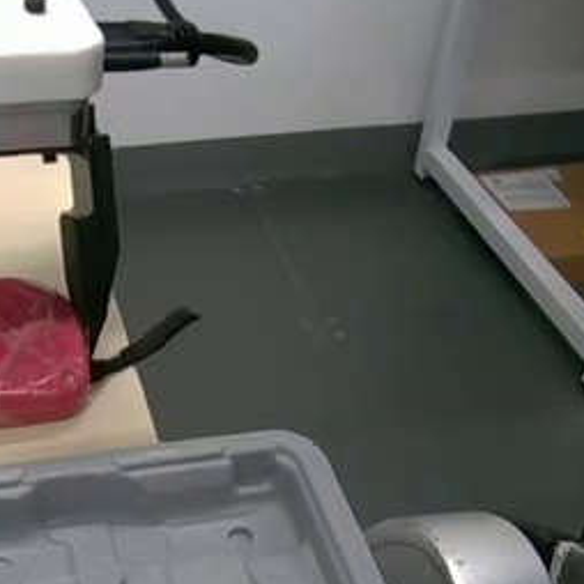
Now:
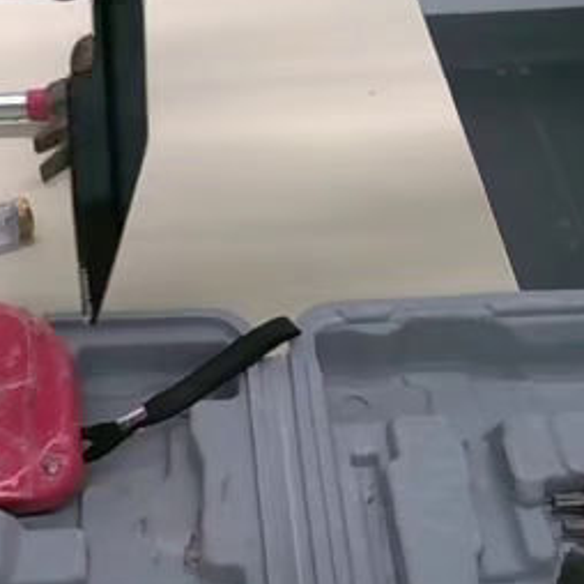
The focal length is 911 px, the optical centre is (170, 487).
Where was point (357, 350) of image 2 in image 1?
out of view
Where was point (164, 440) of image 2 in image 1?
out of view
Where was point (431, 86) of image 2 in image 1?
hidden
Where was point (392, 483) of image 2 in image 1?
out of view
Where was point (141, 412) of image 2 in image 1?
out of view
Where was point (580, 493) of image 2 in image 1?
out of view
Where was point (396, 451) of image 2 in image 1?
out of view
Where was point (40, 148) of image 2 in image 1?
out of view
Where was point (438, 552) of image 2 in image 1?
out of view
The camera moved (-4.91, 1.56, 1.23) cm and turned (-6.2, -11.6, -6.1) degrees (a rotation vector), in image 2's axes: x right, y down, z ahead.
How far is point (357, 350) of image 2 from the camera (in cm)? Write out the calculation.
Same point in image 1: out of view, so can't triangulate
Depth ≈ 25.6 cm
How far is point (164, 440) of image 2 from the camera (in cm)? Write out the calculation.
Same point in image 1: out of view, so can't triangulate
Depth ≈ 25.2 cm
